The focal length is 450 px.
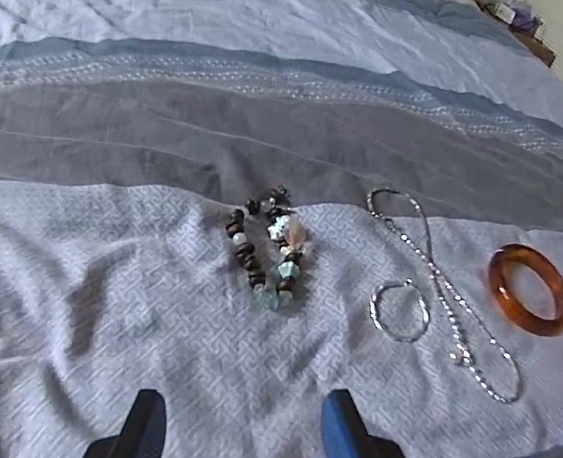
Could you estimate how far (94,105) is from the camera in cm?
32.9

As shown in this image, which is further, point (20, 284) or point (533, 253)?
point (533, 253)

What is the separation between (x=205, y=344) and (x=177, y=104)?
217 millimetres

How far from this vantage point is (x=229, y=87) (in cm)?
39.1

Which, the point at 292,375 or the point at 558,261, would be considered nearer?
the point at 292,375

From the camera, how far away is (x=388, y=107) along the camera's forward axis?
437 mm

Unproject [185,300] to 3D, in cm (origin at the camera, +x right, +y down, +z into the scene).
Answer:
(-4.9, 3.6, 22.6)

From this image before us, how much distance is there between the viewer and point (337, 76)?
0.468m

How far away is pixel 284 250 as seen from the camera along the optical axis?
26.8 cm

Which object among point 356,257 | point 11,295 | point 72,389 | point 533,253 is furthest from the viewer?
point 533,253

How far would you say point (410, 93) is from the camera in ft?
1.575

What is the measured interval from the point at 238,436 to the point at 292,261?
10.8 centimetres

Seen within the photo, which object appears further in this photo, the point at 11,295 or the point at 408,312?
the point at 408,312

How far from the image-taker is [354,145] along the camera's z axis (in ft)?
1.209

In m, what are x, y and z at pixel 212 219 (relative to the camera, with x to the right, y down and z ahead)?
(-0.042, -0.006, 0.270)

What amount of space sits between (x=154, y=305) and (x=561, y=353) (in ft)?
0.881

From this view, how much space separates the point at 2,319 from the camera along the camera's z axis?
0.612ft

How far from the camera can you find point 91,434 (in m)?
0.163

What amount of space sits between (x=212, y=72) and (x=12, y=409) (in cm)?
34.3

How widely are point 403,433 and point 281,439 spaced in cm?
6.6

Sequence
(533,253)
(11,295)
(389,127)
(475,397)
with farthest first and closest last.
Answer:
1. (389,127)
2. (533,253)
3. (475,397)
4. (11,295)

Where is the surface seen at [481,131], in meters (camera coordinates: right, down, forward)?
(0.221, -0.112, 0.460)

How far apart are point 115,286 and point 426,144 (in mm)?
304
